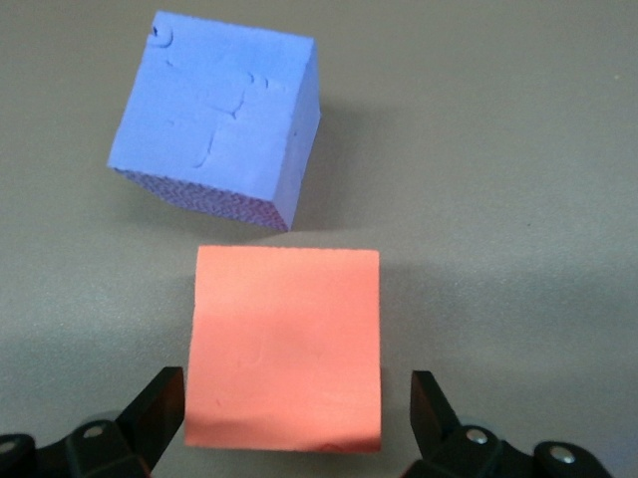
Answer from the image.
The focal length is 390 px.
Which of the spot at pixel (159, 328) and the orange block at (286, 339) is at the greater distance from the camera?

the spot at pixel (159, 328)

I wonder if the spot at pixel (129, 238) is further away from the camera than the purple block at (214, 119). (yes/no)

yes

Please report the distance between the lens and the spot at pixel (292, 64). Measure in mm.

134 mm

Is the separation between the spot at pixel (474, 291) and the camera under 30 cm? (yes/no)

yes

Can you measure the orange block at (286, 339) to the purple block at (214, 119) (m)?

0.077 m

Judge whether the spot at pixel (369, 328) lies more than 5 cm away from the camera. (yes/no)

yes

